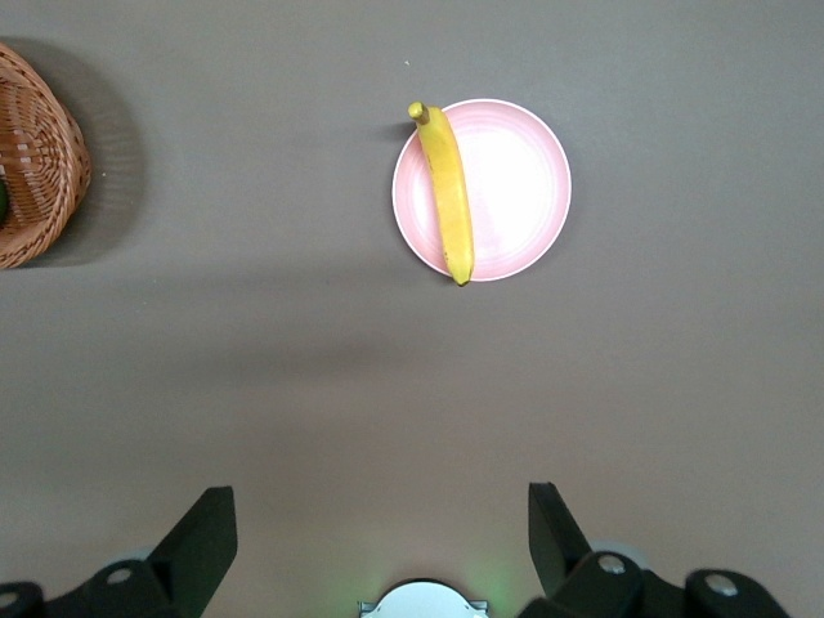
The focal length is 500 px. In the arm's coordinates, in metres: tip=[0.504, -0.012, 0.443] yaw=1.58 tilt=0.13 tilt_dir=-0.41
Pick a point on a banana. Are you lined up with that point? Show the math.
Banana: pixel (435, 134)
Going straight down, the gripper lands at: (421, 275)
Offset right in the picture ≈ 0.018 m
Offset up in the picture ≈ 0.153 m
Picture right, in the arm's axes = (cos(yaw), sin(yaw)) = (cos(1.58), sin(1.58)) = (-0.009, 1.000)
Picture up, in the arm's axes = (-sin(yaw), cos(yaw)) = (-1.000, -0.009)
Move = offset right × picture right + offset up × picture up = 0.018 × (-0.009, 1.000) + 0.153 × (-1.000, -0.009) = (-0.153, 0.017) m
Target = tip + move = (0.504, -0.012) + (-0.153, 0.017) = (0.351, 0.005) m
Length of the move = √((-0.153)² + 0.017²) = 0.154 m
Lined up (within 0.02 m)? 0.154 ≥ 0.02, so no
